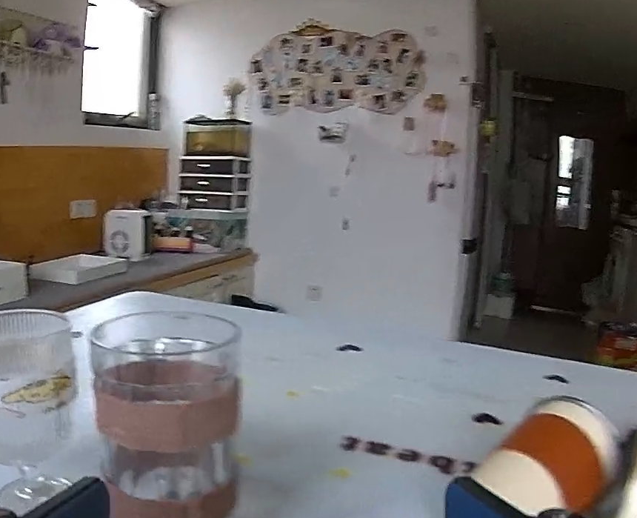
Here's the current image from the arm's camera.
**i need the depth for the mug located at (x=167, y=455)
I need it in metres.**
0.24 metres

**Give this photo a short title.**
Glasses on a White Table

**The surface at (x=153, y=273) is how far from the camera? I need it in metres.**
2.12 metres

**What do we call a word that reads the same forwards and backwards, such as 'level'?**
A word that reads the same in both directions is called a palindrome.

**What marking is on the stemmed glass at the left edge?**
A small yellow picture

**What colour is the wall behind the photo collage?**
The wall behind the photo collage is white.

**What is the distance between the camera and the surface at (x=8, y=54)? I need it in metres.**
1.93 metres

